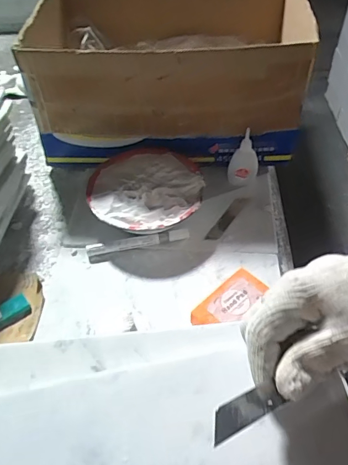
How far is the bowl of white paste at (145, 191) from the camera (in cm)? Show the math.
Endpoints: (86, 189), (203, 189)
Actual size ~ 17.6 cm
Size in the image = 203 - 86 = 117 px
Focal length ~ 420 px
Depth = focal length * actual size / size in the image = 420 * 17.6 / 117 = 63.2 cm
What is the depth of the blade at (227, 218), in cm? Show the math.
Endpoints: (244, 197), (210, 240)
Actual size ~ 8.2 cm
Size in the image = sqrt((244 - 210)**2 + (240 - 197)**2) = 55 px
Depth = focal length * actual size / size in the image = 420 * 8.2 / 55 = 62.6 cm
